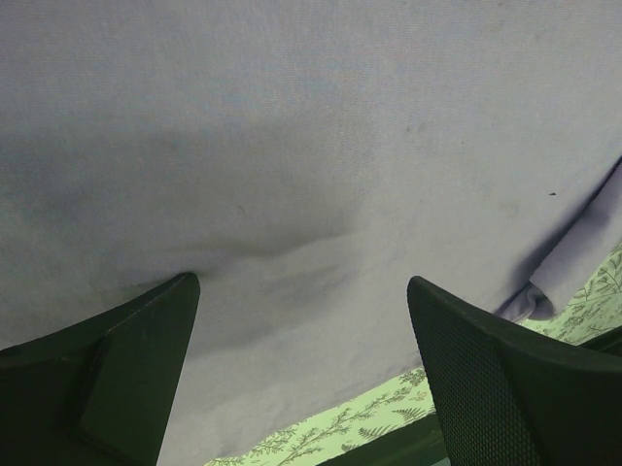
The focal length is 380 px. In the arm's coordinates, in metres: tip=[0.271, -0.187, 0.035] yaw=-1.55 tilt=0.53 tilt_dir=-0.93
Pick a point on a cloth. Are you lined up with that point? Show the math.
Cloth: pixel (307, 154)
Spot straight below the gripper: (284, 260)
Gap right in the picture ≈ 0.010 m
Gap up in the picture ≈ 0.046 m
Picture right, in the arm's axes = (cos(yaw), sin(yaw)) = (cos(-1.55), sin(-1.55)) = (0.021, -1.000)
Picture up, in the arm's axes = (-sin(yaw), cos(yaw)) = (1.000, 0.021)
Move = gap right × picture right + gap up × picture up = 0.010 × (0.021, -1.000) + 0.046 × (1.000, 0.021) = (0.046, -0.009) m
Target = tip + move = (0.271, -0.187) + (0.046, -0.009) = (0.317, -0.196) m
Length of the move = √(0.046² + (-0.009)²) = 0.047 m
Lined up (within 0.02 m)? 0.047 ≥ 0.02, so no
